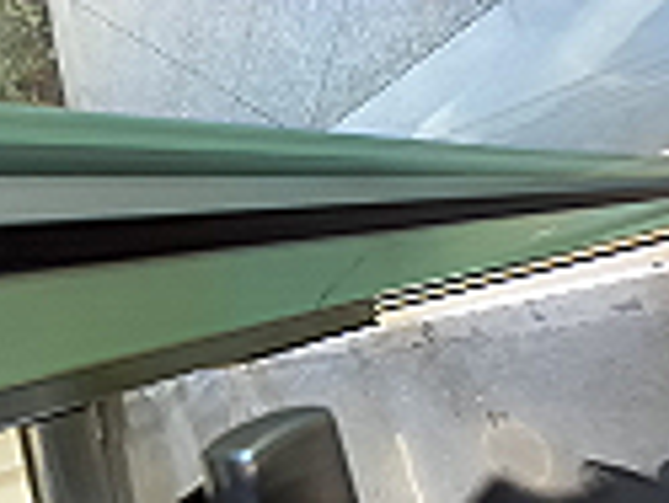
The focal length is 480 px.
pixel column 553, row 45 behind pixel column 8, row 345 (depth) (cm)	90.7
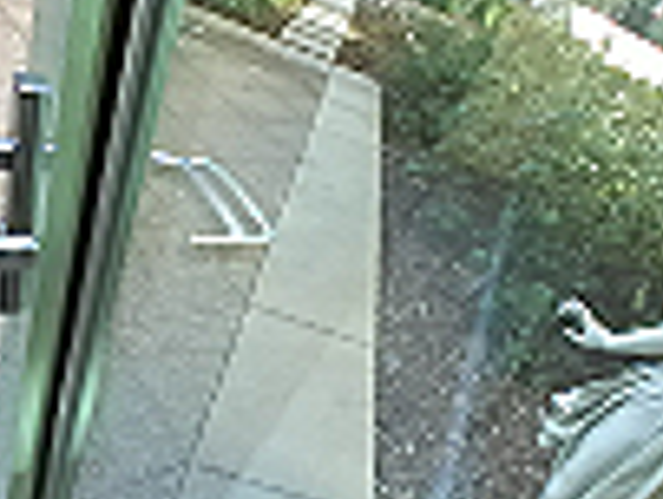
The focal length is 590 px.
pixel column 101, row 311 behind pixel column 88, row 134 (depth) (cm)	9.4
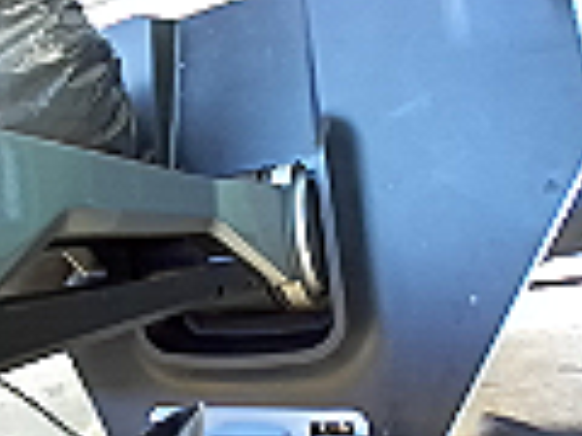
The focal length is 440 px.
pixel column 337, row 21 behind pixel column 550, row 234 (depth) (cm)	7.9
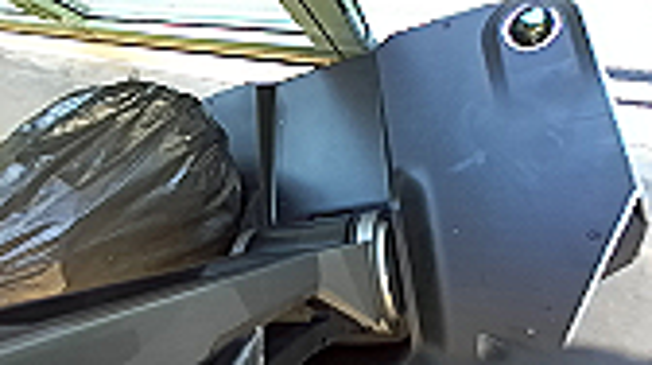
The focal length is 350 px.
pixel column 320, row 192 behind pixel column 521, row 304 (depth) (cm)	14.4
